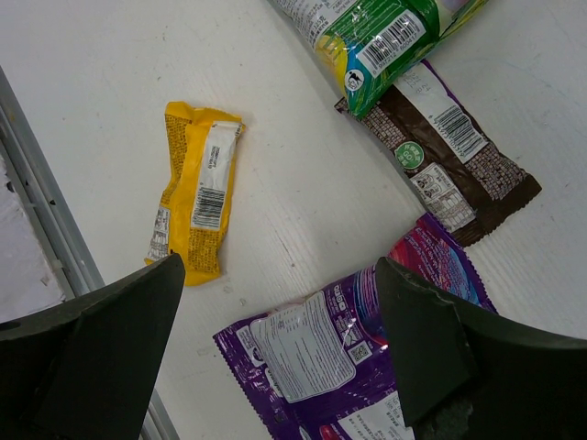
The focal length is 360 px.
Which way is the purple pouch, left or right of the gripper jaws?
right
